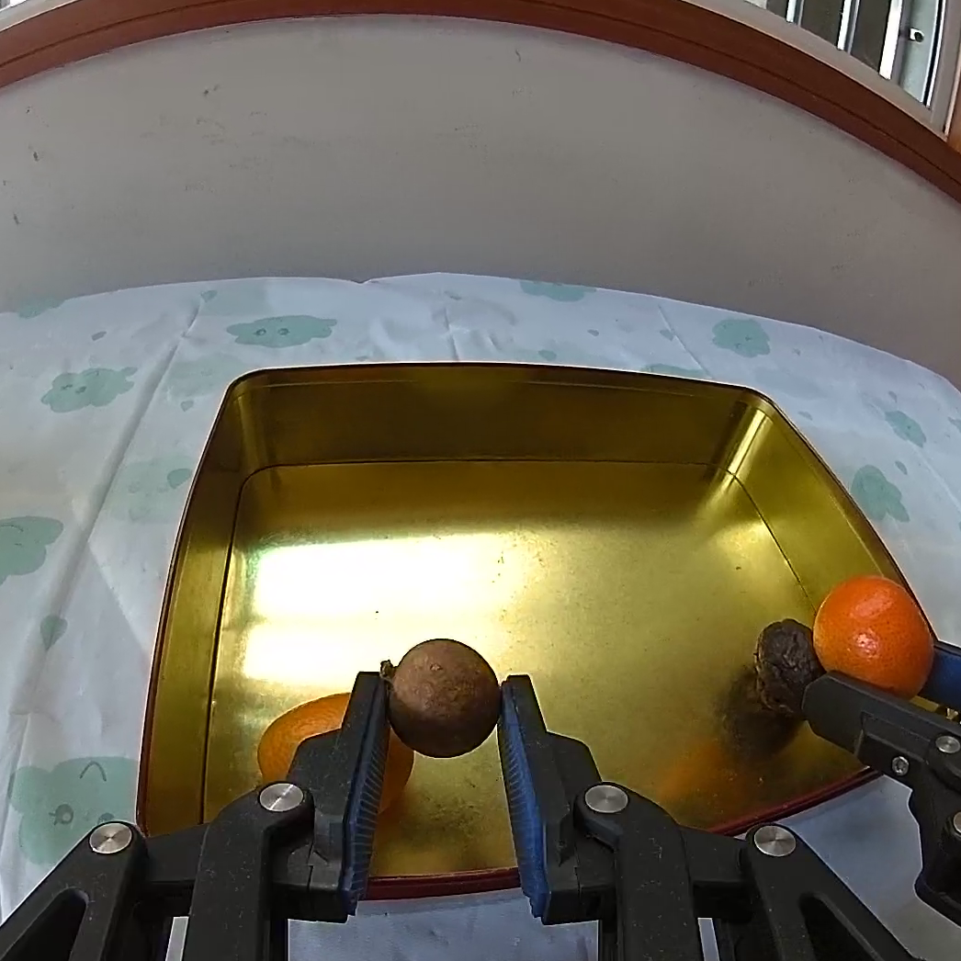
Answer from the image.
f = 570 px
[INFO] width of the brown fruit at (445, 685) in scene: 2.1 cm
